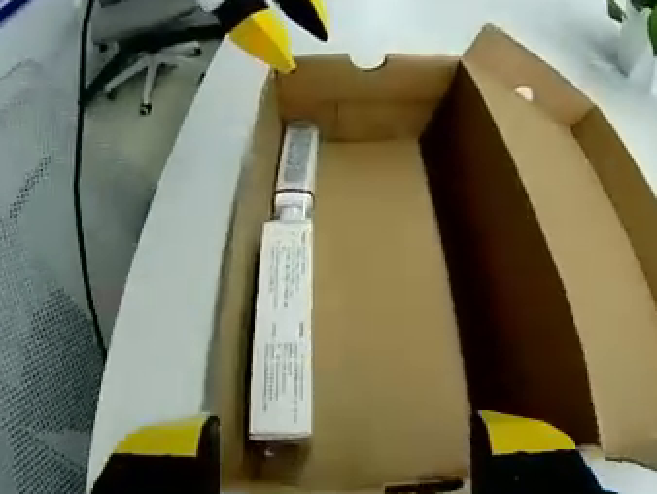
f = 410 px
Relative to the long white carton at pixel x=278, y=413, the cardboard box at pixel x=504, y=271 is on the right in the image.
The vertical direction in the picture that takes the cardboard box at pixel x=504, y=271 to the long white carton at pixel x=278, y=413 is down.
